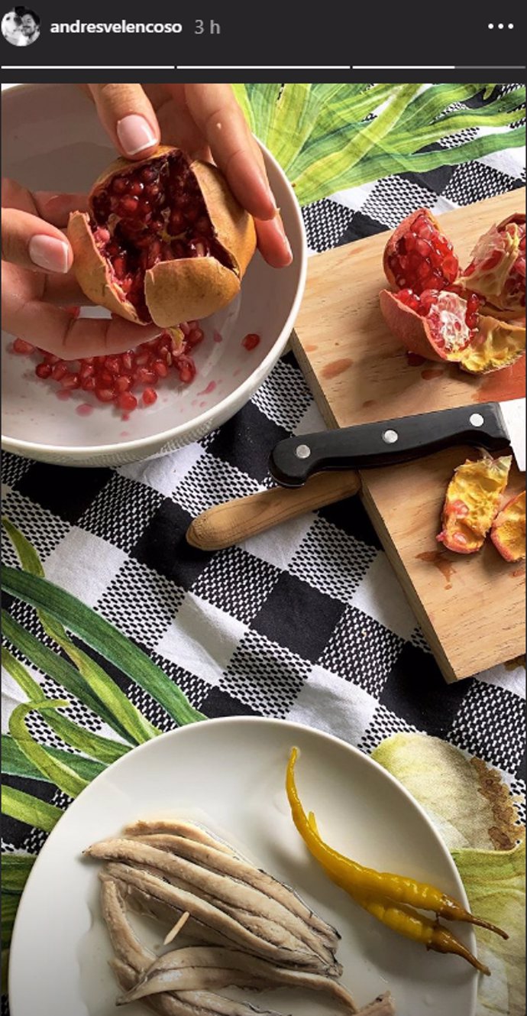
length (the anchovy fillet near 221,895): 114 millimeters
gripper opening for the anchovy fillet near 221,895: 14 millimeters
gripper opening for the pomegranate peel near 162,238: 78 millimeters
